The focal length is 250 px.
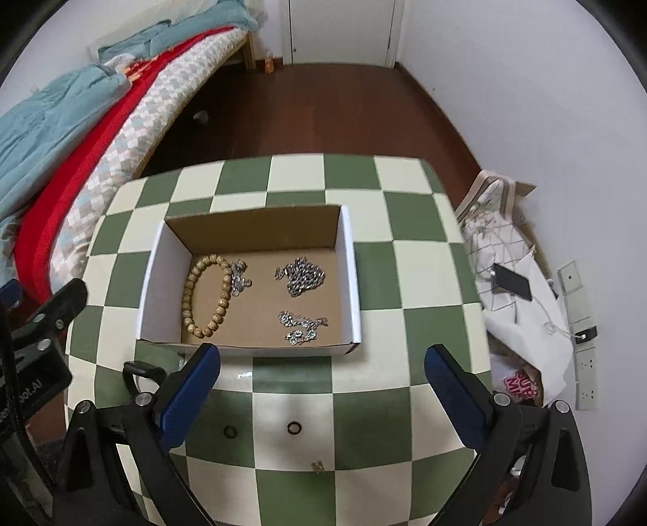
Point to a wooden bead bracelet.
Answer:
[208, 298]

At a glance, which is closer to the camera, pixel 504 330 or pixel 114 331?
pixel 114 331

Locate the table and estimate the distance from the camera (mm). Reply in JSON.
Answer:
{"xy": [356, 436], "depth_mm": 195}

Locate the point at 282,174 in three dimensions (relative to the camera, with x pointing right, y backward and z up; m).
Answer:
(-0.054, -0.321, 0.138)

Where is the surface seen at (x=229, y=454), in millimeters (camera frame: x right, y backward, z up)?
(-89, -183, -174)

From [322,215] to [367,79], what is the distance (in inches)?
71.05

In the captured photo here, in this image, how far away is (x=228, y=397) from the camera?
0.208m

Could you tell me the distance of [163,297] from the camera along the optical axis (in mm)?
206

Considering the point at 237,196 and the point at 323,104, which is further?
the point at 323,104

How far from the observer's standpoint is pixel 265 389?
213 mm

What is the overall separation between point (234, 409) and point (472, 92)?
4.501ft

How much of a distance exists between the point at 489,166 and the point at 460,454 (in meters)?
1.074

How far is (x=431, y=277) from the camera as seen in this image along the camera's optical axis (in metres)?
0.262

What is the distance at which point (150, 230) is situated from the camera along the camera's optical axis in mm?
285

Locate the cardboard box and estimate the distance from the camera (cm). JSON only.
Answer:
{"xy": [350, 283], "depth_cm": 18.1}

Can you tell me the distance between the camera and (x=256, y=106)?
1.165 meters

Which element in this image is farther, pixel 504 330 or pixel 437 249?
pixel 504 330

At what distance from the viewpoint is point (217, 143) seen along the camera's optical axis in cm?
101.5

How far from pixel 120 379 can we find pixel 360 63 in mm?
2374

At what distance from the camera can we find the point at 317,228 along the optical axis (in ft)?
0.783
